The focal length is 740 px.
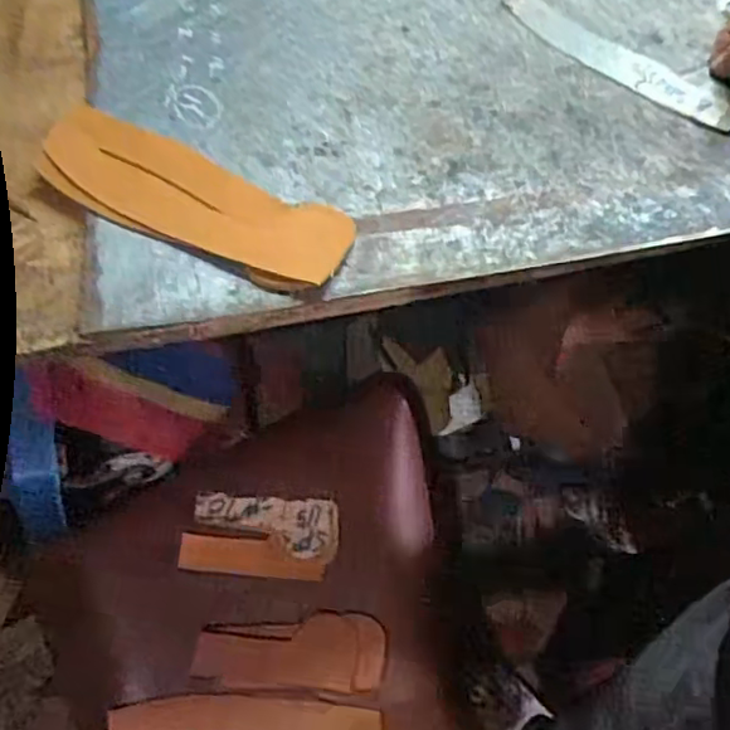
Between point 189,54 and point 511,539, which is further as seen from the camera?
point 511,539

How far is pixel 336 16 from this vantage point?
0.591 m

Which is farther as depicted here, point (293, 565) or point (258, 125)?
point (293, 565)

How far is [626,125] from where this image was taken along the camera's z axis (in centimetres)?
53.6

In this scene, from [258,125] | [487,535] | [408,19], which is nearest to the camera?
[258,125]

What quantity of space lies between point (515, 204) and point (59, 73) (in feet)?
1.141

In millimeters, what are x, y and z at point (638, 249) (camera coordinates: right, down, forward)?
(175, -74, 475)

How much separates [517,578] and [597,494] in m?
0.200

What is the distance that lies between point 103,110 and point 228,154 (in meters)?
0.095

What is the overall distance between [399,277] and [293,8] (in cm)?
28.2

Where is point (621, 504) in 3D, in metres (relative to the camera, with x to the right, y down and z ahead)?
(0.425, 0.231, 1.235)

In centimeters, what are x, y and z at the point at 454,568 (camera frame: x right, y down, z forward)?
(15.4, 34.9, 127.7)

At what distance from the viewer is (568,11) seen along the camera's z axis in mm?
599

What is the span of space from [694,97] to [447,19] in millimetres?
200

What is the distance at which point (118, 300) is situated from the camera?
0.439 meters

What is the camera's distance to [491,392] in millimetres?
1016

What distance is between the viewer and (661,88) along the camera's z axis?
0.550 metres

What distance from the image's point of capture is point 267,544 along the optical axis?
65.4 cm

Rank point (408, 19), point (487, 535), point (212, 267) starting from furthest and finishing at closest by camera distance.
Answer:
1. point (487, 535)
2. point (408, 19)
3. point (212, 267)

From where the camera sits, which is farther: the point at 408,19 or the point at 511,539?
the point at 511,539

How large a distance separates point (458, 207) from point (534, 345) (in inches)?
20.79

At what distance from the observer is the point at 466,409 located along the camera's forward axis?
101.8cm

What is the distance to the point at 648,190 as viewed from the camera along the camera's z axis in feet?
1.657
